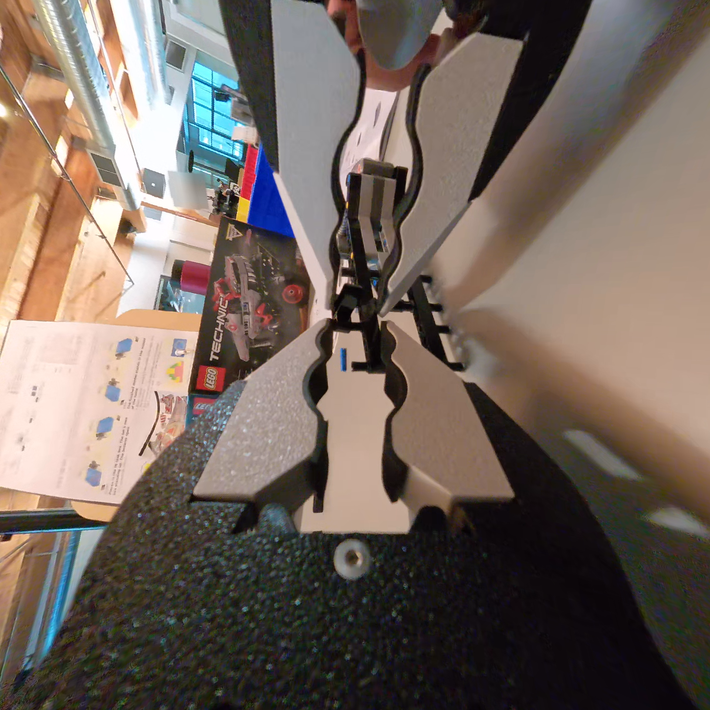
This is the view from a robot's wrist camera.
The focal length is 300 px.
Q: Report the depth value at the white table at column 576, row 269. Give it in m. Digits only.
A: 0.107
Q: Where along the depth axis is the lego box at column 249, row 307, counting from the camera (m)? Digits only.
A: 0.417
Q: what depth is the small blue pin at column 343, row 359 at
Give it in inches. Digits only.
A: 11.3
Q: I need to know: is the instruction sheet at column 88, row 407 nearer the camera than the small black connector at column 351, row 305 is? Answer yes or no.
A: no
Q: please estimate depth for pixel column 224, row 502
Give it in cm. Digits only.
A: 6.2
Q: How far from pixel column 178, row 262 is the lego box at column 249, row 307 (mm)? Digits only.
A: 264
